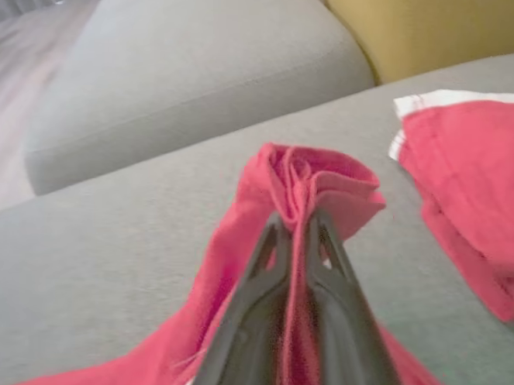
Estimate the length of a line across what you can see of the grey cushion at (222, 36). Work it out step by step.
Real size ≈ 50.7 cm
Edges: (44, 94), (321, 4)
Apparent size = √((321 - 44)² + (94 - 4)²) = 291 px
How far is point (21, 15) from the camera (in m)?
3.206
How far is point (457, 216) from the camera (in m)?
0.195
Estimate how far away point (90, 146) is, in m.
0.549
